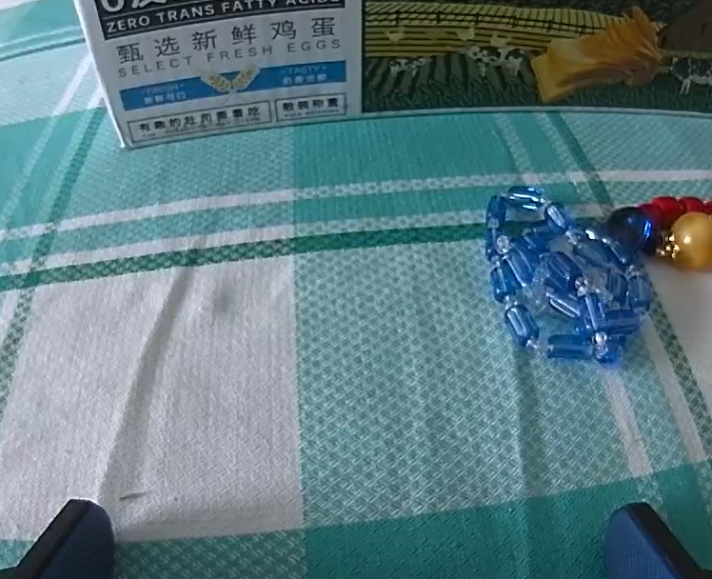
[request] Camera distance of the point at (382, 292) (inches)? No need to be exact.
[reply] I'd estimate 6 in.
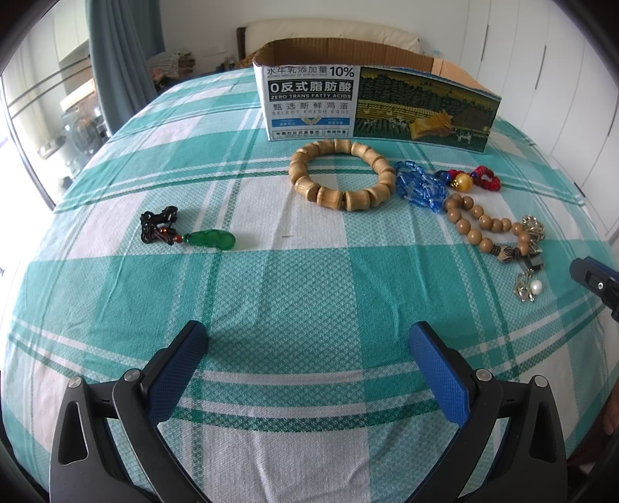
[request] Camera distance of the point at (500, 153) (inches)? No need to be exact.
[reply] I'd estimate 9 in.
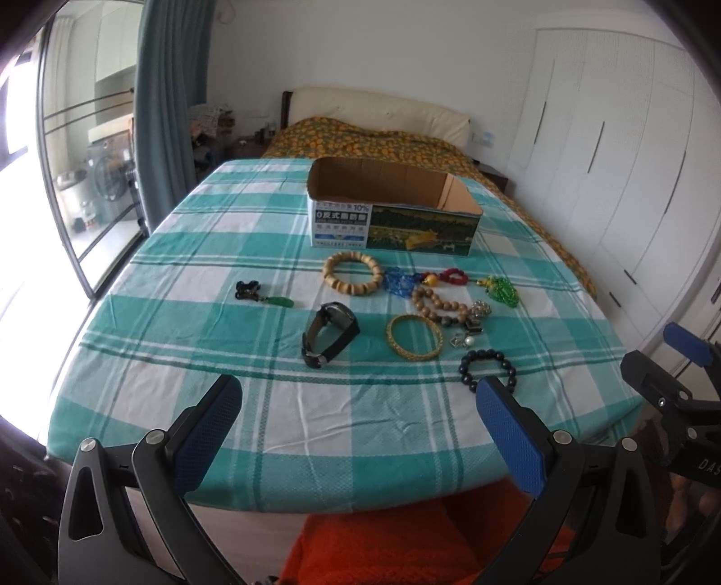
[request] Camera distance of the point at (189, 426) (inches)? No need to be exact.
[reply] I'd estimate 3 in.
